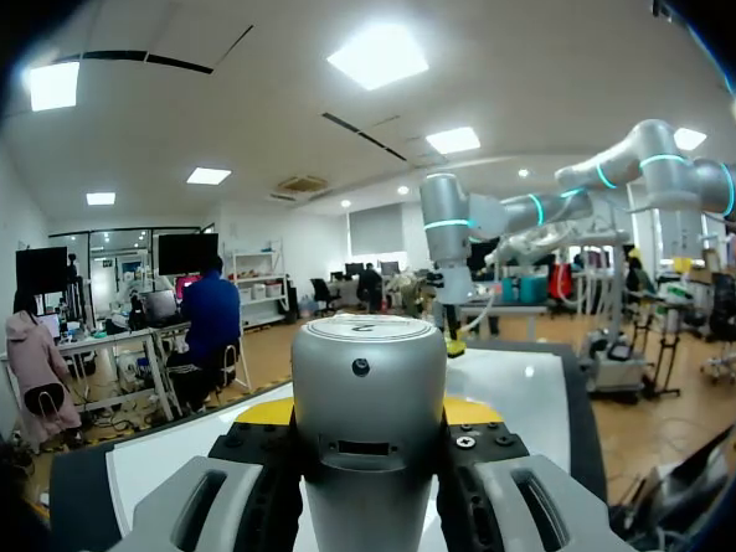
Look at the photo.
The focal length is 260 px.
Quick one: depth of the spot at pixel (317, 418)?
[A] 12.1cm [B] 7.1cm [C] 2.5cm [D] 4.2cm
B
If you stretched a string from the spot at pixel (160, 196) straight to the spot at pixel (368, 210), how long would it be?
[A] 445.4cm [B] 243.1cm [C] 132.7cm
A
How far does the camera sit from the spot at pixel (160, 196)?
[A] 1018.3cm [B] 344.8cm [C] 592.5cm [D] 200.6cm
B
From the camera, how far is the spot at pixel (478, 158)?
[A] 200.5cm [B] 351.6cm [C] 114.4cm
B
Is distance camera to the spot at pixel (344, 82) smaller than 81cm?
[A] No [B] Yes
A
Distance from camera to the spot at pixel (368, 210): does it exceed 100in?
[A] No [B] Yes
B
